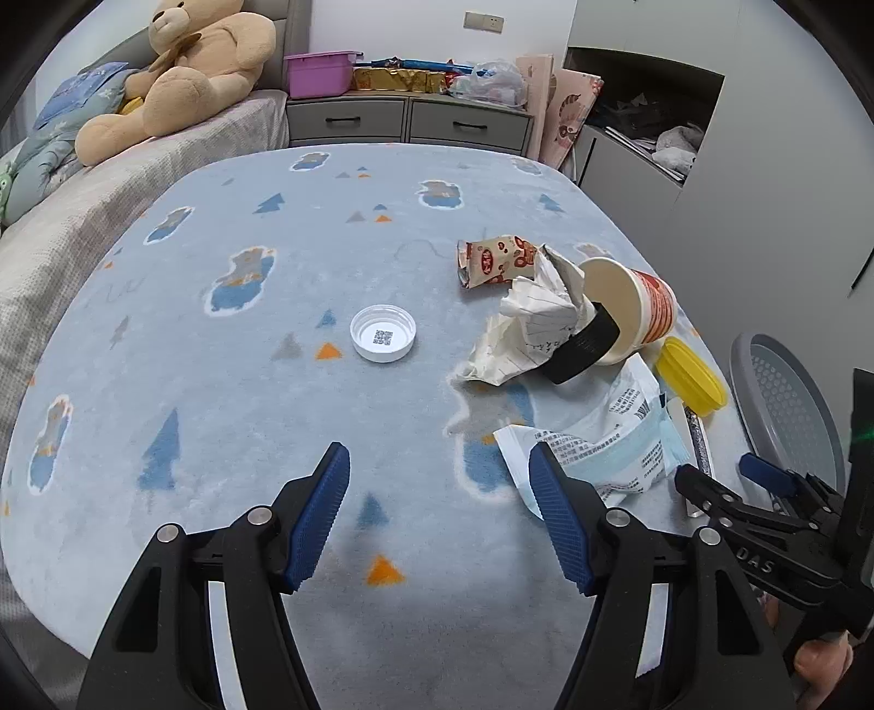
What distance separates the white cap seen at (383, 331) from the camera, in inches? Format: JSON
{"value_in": 8.5}
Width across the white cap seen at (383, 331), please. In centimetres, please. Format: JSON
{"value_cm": 4.1}
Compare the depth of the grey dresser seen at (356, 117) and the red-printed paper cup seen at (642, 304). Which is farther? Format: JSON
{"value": "grey dresser"}
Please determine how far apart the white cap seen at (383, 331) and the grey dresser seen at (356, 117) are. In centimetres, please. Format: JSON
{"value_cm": 118.4}
